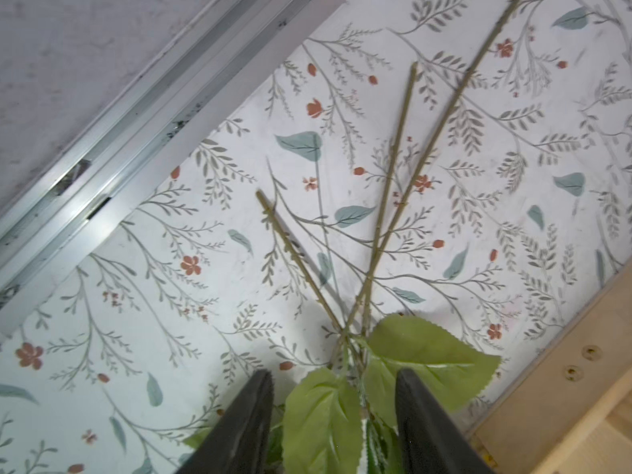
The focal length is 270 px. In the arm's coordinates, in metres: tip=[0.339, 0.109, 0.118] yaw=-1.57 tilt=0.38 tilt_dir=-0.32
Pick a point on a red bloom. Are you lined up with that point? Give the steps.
Red bloom: pixel (28, 354)
Where the gripper would land: (323, 284)
Gap right in the image: about -0.207 m
Gap up in the image: about -0.040 m
Image right, in the arm's axes = (cos(yaw), sin(yaw)) = (cos(-1.57), sin(-1.57)) = (0.001, -1.000)
Image up, in the arm's axes = (-sin(yaw), cos(yaw)) = (1.000, 0.001)
Move = gap right * image right + gap up * image up = -0.207 * (0.001, -1.000) + (-0.040) * (1.000, 0.001) = (-0.040, 0.207) m
Target = tip + move = (0.339, 0.109) + (-0.040, 0.207) = (0.299, 0.316) m
Length of the move = sqrt((-0.040)^2 + 0.207^2) = 0.211 m
Lined up (within 0.02 m)? 0.211 >= 0.02, so no
